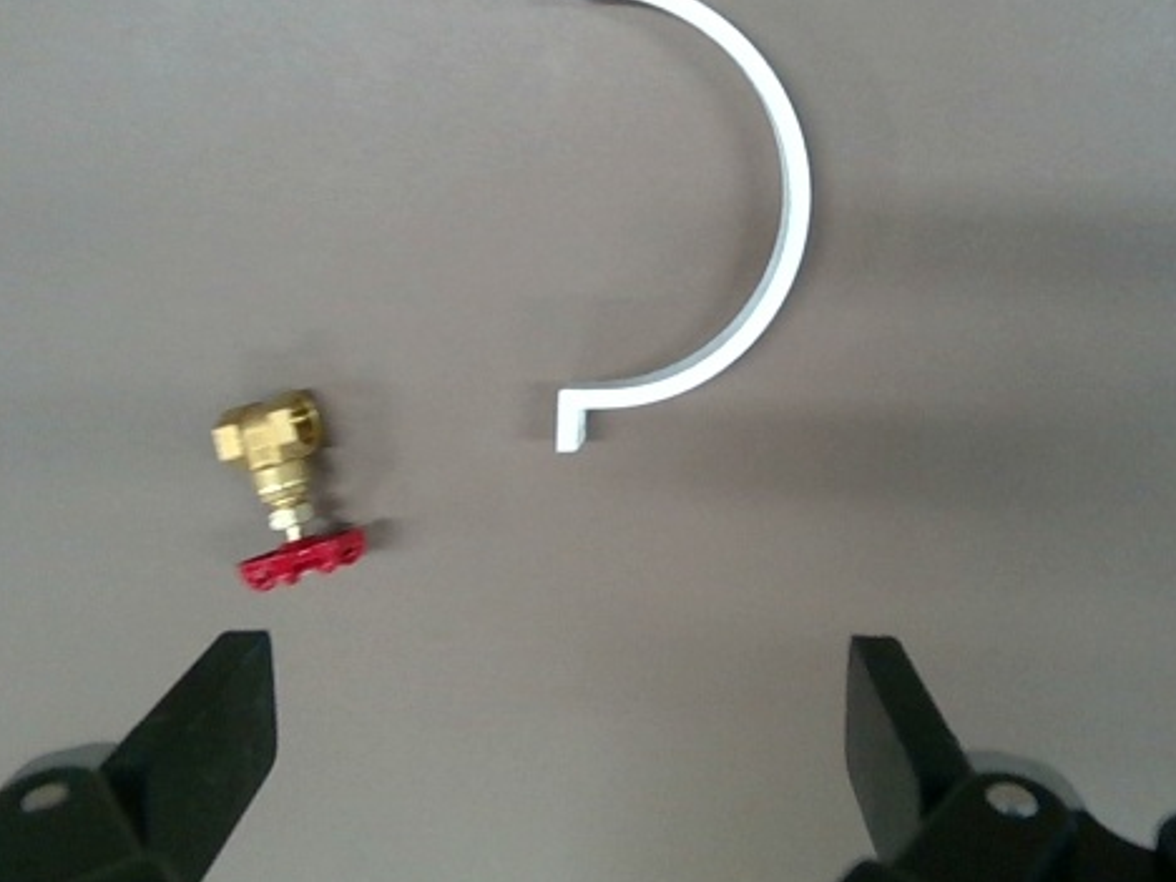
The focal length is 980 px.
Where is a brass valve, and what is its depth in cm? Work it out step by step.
Location: (270, 435)
Opposite edges: (259, 403), (299, 535)
Apparent size = √((299 - 259)² + (535 - 403)²) = 138 px
Actual size ≈ 5.6 cm
Distance = focal length × actual size / apparent size = 980 × 5.6 / 138 = 39.8 cm
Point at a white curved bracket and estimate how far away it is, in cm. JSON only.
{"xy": [609, 395], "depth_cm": 37.5}
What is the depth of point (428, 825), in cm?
45.1
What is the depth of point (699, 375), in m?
0.37
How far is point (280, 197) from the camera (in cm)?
38.9
